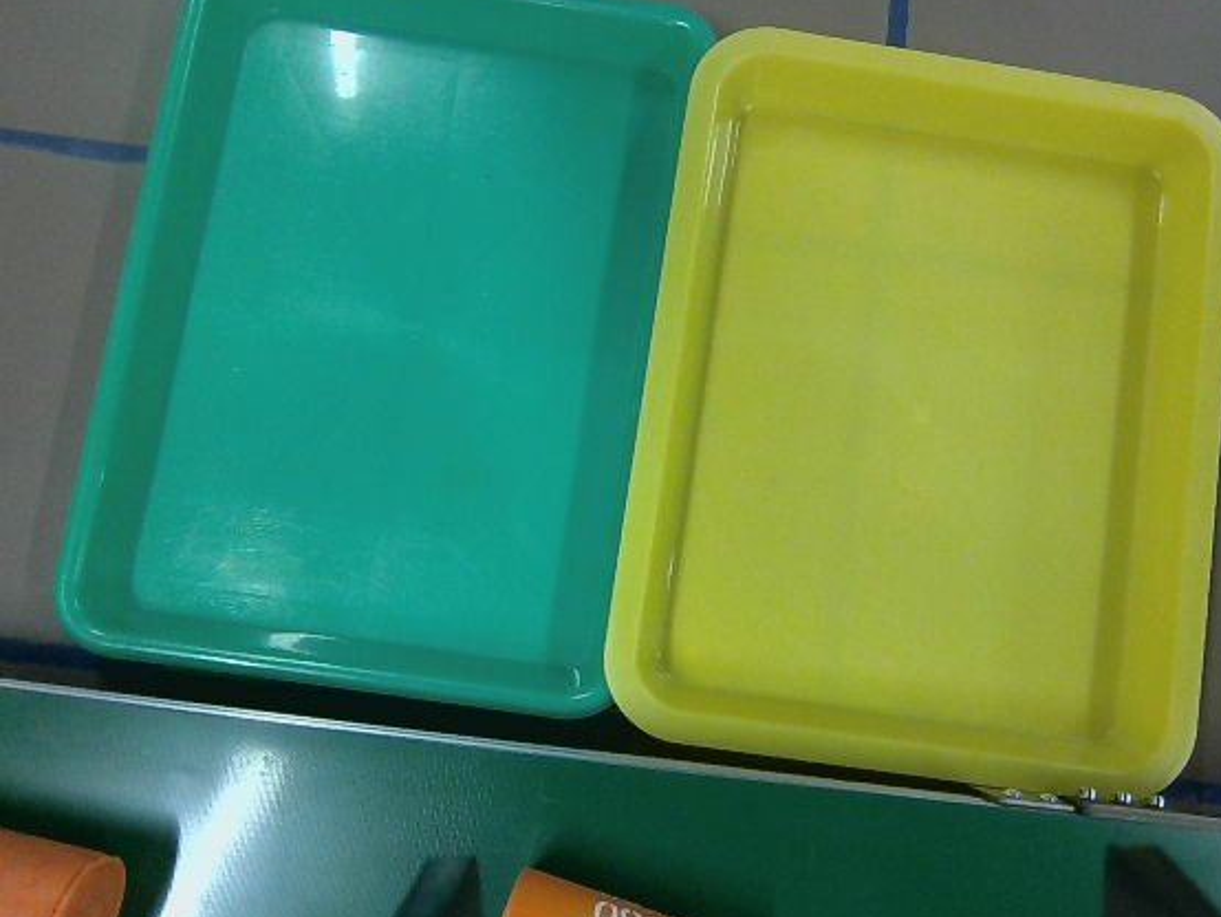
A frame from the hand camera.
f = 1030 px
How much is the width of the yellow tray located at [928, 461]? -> Best guess: 25.8 centimetres.
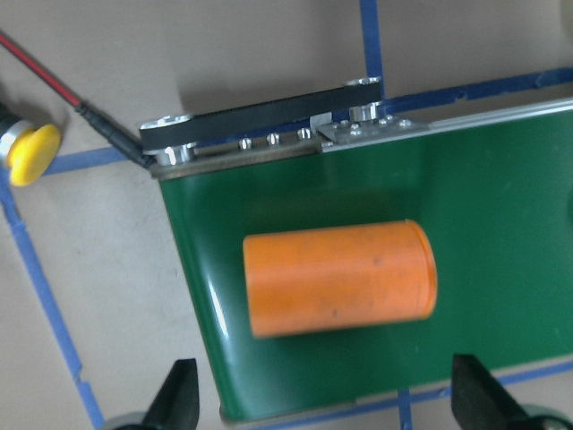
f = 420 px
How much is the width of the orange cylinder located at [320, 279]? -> Best guess: 5.2 centimetres.
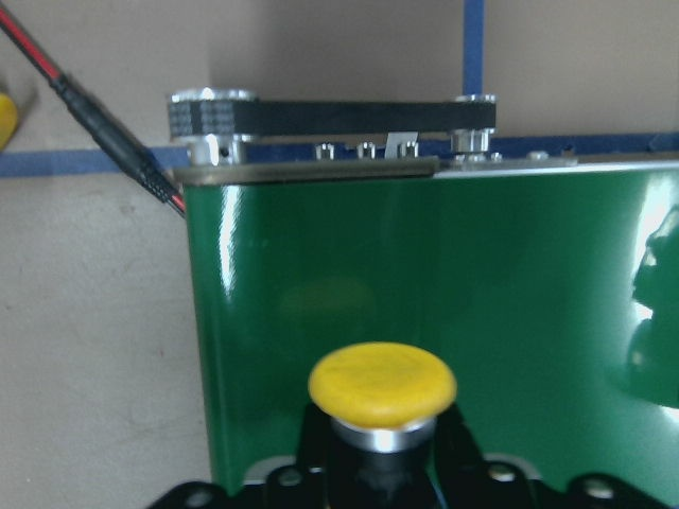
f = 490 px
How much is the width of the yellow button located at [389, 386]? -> Best guess: 4.3 centimetres.
